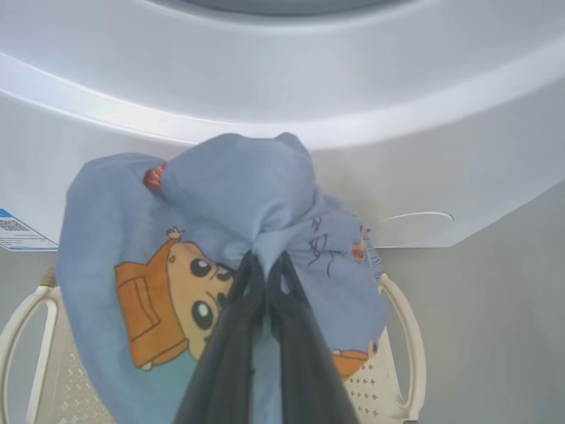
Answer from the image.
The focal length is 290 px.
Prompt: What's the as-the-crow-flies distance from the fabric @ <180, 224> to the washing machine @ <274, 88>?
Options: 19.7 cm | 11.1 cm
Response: 11.1 cm

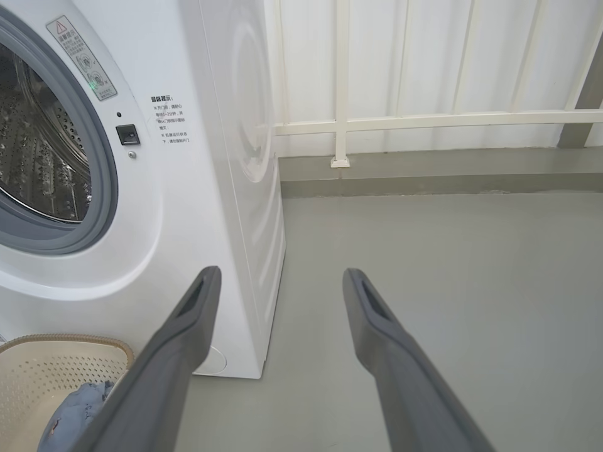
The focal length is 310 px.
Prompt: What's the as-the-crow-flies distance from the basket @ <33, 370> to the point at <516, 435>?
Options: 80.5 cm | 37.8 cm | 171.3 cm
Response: 80.5 cm

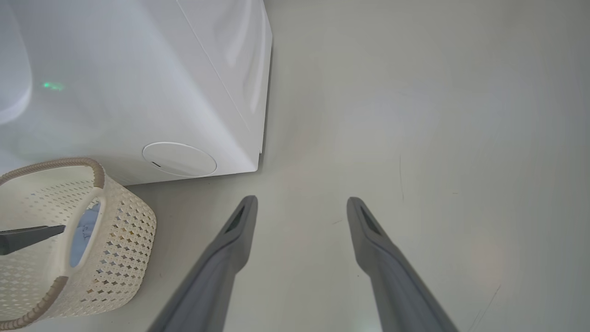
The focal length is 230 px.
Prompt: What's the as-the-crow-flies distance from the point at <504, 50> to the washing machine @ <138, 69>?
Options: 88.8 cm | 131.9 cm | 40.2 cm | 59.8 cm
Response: 59.8 cm

